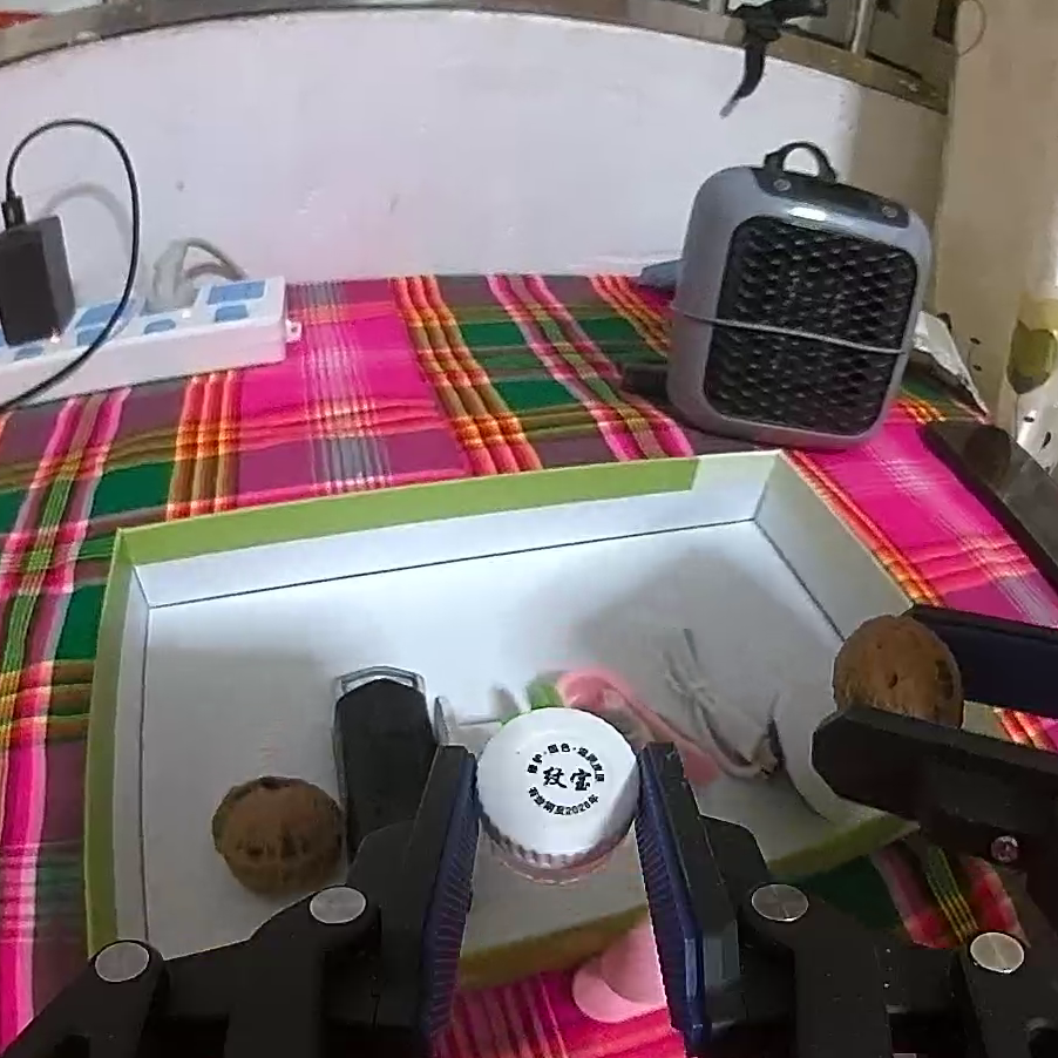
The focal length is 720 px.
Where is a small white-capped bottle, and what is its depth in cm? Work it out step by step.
Position in the image: (555, 781)
Edge pixels: (548, 707), (571, 878)
Apparent span = √((571 - 548)² + (878 - 707)²) = 173 px
Physical span ≈ 2.9 cm
Distance = focal length · physical span / apparent span = 720 · 2.9 / 173 = 12.1 cm
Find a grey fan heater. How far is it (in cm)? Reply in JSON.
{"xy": [799, 313], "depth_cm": 29.6}
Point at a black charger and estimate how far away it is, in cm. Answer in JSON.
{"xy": [27, 282], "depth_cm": 29.1}
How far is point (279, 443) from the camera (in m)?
0.303
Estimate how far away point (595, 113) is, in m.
0.429
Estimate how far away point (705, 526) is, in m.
0.283
